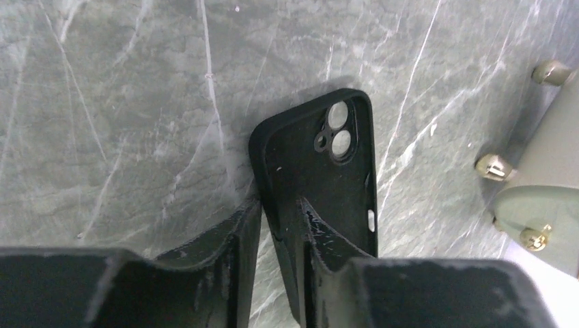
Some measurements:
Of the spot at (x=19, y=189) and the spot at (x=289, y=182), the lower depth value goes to the spot at (x=19, y=189).
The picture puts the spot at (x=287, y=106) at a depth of 146 millimeters.
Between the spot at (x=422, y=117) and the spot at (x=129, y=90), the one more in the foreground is the spot at (x=129, y=90).
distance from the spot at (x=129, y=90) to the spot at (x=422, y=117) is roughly 195 millimeters
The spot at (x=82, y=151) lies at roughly 102 millimeters from the camera.
